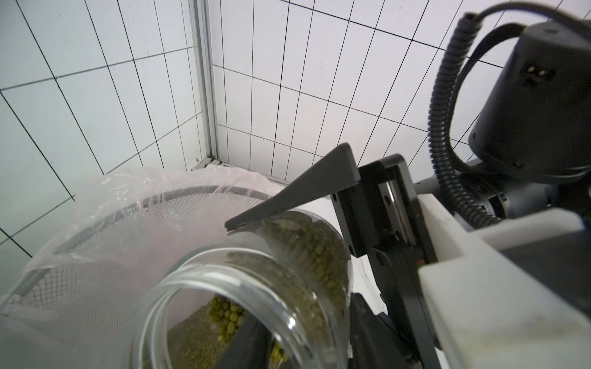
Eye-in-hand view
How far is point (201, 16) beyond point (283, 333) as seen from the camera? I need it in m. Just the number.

0.400

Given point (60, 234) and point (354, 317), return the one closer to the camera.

point (354, 317)

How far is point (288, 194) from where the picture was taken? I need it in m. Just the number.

0.107

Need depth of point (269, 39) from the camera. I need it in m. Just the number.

0.496

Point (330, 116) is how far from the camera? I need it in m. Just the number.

0.578

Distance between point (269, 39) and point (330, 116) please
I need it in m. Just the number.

0.229

